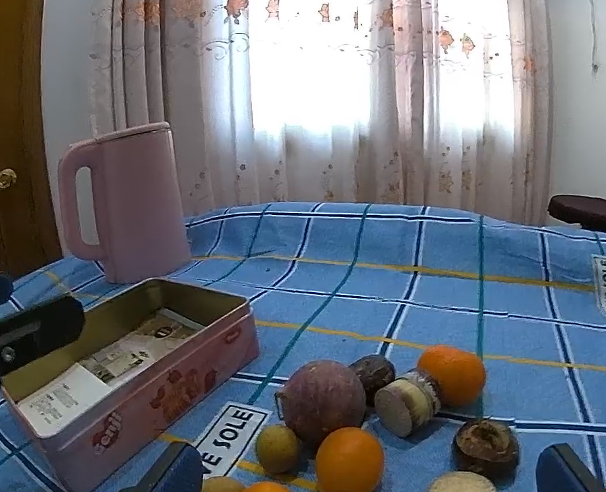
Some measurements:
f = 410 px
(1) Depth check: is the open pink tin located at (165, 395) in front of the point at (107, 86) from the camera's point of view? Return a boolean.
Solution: true
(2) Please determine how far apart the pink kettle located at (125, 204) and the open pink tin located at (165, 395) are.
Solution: Around 35.1 centimetres.
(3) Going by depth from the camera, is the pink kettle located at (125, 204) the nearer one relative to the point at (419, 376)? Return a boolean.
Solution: false
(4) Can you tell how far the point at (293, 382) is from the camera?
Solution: I'd say 21.7 centimetres.
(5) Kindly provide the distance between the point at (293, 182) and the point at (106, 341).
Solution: They're about 111.2 centimetres apart.
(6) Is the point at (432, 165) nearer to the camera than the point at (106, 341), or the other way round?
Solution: Looks like the point at (106, 341).
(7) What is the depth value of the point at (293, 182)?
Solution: Looks like 142.0 centimetres.
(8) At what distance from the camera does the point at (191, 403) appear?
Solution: I'd say 26.7 centimetres.
